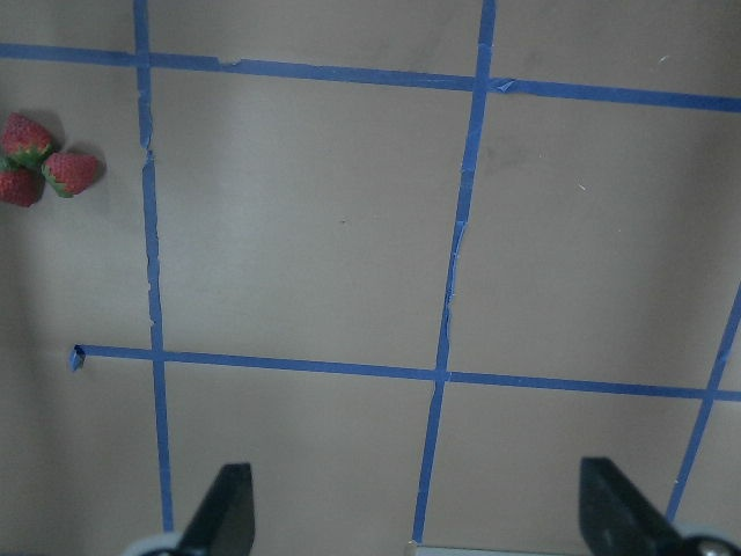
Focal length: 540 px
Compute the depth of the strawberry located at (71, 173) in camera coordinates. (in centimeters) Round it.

39

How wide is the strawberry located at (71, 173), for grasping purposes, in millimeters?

34

